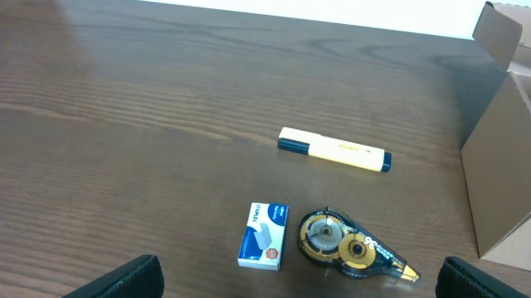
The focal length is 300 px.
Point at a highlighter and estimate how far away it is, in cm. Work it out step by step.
Location: (302, 142)
Edges: (278, 136), (391, 163)
Apparent span = √((391 − 278)² + (163 − 136)²) = 116 px
Real span ≈ 11.7 cm
Distance from the camera = focal length × real span / apparent span = 300 × 11.7 / 116 = 30.3 cm
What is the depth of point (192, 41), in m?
0.469
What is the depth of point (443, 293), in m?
0.092
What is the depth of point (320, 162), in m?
0.307
